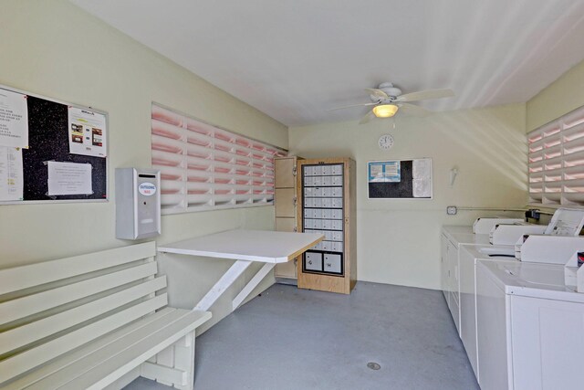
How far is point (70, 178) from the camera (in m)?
1.682
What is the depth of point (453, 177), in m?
3.824
